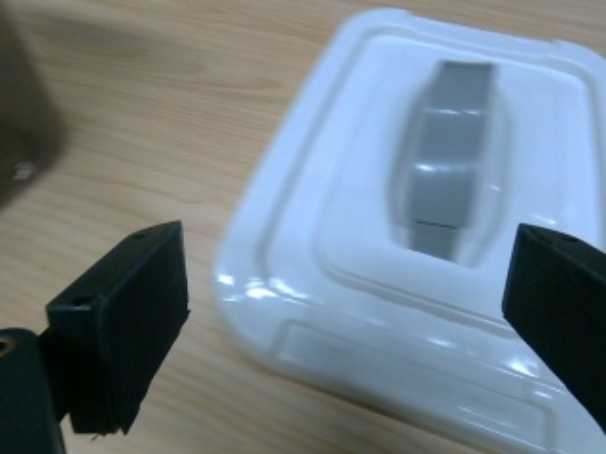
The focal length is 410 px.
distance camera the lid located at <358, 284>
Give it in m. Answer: Looks like 0.169 m.
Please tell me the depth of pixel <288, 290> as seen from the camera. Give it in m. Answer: Roughly 0.157 m.
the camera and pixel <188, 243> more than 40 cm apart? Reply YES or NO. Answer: NO
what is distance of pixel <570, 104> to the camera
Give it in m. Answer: 0.236 m, roughly.
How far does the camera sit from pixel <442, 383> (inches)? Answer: Its depth is about 5.8 in.
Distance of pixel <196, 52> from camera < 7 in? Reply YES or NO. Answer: NO
